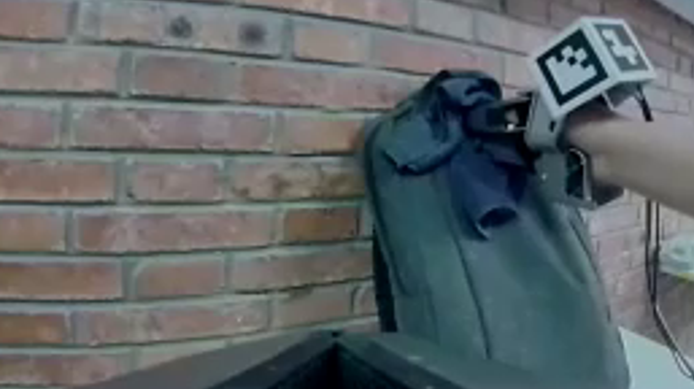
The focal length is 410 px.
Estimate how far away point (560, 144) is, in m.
0.334
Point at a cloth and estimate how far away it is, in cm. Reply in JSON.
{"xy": [449, 117], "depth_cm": 44.9}
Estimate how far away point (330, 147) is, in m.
0.517
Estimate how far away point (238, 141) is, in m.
0.472
